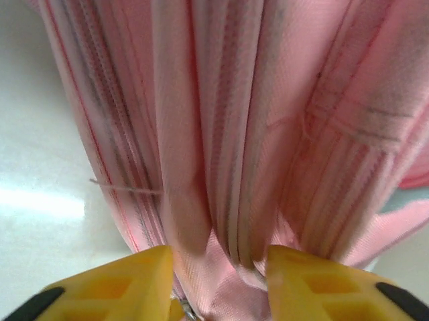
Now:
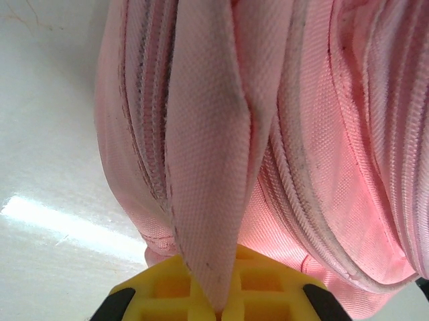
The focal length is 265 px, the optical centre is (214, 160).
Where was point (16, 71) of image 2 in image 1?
out of view
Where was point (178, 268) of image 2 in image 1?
on the gripper
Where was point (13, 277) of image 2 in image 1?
out of view
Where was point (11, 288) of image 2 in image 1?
out of view
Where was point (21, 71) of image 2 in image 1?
out of view
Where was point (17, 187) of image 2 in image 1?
out of view
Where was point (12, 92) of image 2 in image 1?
out of view
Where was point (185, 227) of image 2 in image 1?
moved
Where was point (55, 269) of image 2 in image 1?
out of view
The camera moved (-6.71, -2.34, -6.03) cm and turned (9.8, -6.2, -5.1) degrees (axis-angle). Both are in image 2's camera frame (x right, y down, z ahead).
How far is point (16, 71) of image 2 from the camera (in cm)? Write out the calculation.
Same point in image 1: out of view, so can't triangulate
Estimated depth ≈ 12.4 cm
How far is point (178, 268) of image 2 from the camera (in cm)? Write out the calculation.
Same point in image 1: it moves with the camera, so can't triangulate
Estimated depth ≈ 7.3 cm
